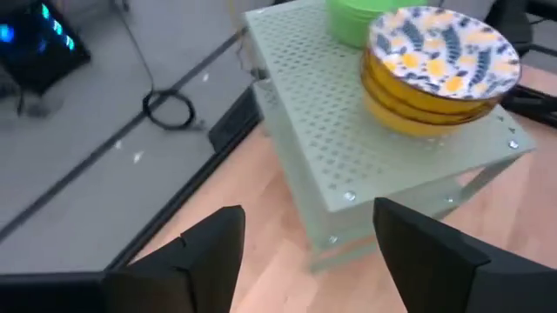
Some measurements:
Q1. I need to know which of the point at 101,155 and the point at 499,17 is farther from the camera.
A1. the point at 101,155

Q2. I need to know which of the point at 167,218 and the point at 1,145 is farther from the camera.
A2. the point at 1,145

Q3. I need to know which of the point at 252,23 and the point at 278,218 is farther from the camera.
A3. the point at 278,218

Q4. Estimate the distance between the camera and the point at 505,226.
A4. 536 mm

